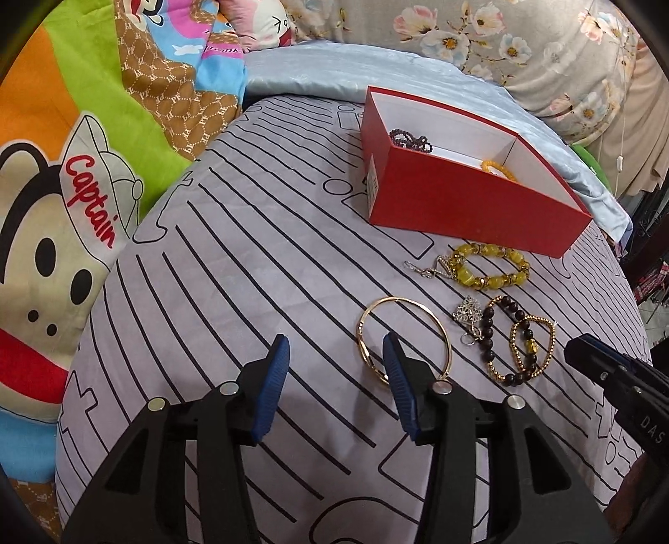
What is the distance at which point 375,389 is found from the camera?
12.1 cm

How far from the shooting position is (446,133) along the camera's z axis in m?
0.282

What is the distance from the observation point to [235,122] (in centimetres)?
28.3

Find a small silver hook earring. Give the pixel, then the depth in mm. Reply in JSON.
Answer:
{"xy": [427, 271], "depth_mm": 171}

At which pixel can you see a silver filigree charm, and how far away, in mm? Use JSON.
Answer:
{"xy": [468, 314], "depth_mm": 151}

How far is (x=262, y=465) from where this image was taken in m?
0.091

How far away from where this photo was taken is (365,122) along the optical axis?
25.2 centimetres

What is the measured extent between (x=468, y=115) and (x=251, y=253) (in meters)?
0.314

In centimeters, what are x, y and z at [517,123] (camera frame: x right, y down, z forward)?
(49.4, -40.1, 47.6)

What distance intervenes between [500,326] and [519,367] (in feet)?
0.109

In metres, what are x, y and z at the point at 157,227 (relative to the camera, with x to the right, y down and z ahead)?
(-0.137, -0.034, 0.162)

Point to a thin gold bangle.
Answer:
(404, 339)

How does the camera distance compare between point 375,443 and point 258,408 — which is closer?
point 258,408

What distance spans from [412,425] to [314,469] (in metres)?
0.063

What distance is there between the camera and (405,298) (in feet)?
0.508

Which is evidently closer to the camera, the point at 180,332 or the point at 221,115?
the point at 180,332

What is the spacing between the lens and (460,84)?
2.144 ft

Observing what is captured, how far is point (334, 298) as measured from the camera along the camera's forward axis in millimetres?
150

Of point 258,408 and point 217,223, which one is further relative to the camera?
point 217,223

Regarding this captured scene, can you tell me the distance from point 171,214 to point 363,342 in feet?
0.560

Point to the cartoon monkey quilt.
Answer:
(90, 201)

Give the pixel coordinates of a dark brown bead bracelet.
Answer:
(496,335)
